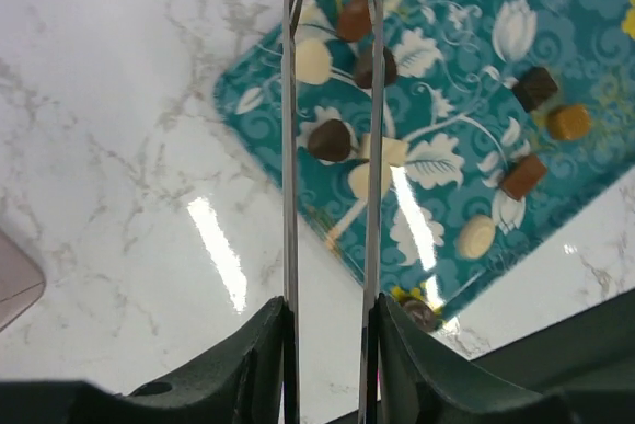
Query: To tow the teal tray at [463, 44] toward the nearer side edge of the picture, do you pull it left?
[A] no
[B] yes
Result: [A] no
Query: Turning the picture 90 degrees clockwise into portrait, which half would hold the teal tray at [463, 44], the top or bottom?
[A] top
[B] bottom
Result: [B] bottom
